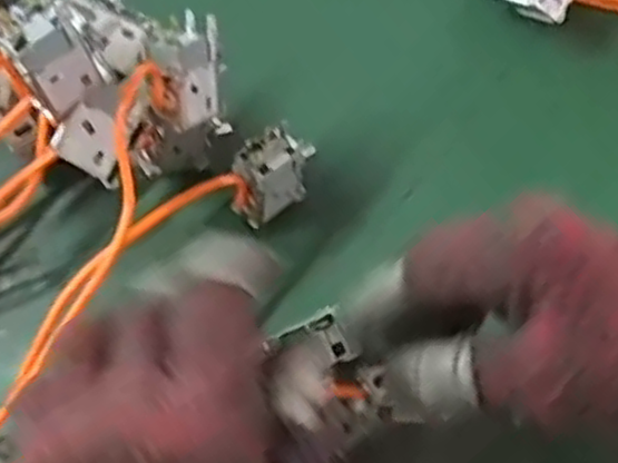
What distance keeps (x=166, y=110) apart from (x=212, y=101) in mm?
27

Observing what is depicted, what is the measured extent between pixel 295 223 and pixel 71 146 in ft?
0.445

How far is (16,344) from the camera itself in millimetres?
446

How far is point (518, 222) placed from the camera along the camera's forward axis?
0.308 m

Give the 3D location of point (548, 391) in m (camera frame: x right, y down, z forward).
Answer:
(0.091, 0.061, 0.305)

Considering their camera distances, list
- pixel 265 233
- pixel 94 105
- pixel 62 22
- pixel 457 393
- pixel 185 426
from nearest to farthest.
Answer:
pixel 185 426, pixel 457 393, pixel 62 22, pixel 94 105, pixel 265 233

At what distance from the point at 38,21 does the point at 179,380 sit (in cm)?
20.2

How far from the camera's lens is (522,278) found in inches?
12.00

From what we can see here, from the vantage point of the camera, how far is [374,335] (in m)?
0.339

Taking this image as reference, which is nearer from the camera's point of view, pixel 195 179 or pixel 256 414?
pixel 256 414

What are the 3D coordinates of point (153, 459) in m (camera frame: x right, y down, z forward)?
(-0.044, 0.065, 0.228)

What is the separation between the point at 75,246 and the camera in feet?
1.568

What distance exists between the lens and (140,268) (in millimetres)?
436

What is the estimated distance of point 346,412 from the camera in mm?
377

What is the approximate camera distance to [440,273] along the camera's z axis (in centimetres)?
32.4

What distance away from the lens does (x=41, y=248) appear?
477mm

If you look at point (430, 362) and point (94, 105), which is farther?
point (94, 105)

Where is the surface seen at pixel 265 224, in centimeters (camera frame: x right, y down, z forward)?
(-2.5, -0.4, 46.1)

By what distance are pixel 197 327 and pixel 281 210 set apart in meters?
0.206

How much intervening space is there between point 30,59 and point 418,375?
0.224 meters

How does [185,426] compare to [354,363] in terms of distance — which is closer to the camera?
[185,426]

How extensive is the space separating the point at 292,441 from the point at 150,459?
5.7cm

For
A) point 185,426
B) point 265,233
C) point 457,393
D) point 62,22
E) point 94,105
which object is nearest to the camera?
point 185,426
